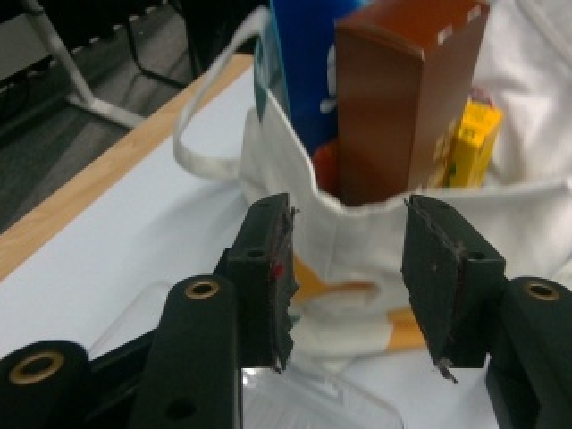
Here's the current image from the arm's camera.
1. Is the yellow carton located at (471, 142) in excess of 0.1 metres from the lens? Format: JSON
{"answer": true}
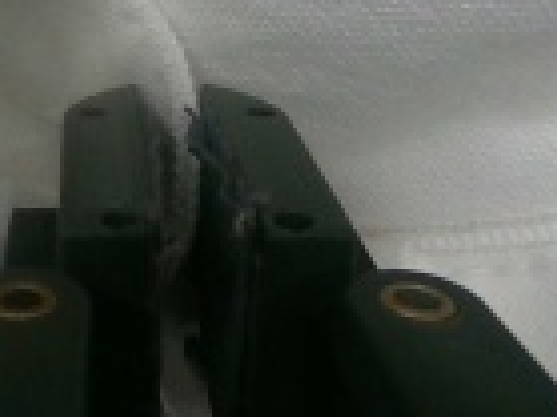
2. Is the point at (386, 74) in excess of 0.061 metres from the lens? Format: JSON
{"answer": true}
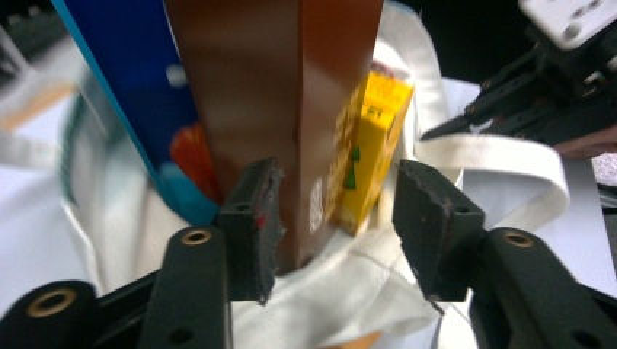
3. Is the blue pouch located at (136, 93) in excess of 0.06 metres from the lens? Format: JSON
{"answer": true}
